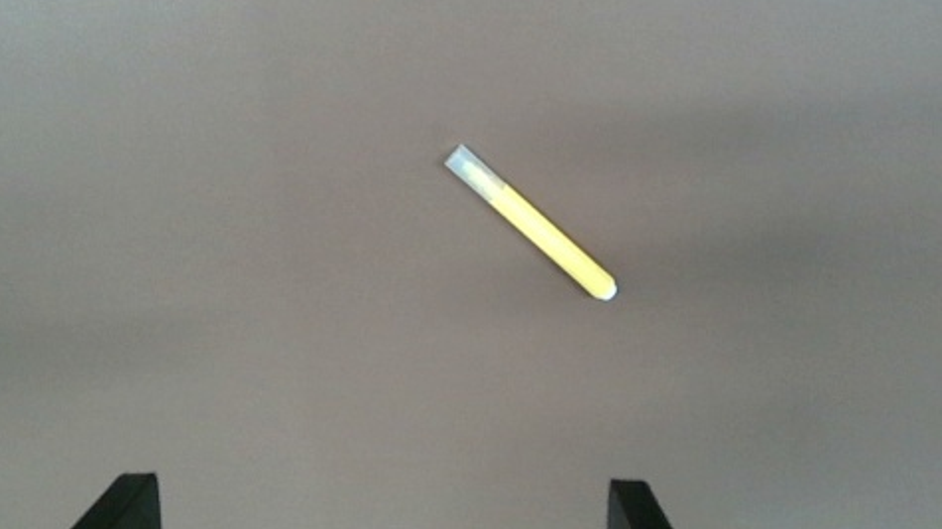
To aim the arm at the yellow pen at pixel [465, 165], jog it 2.7 cm to the right and 5.8 cm up.
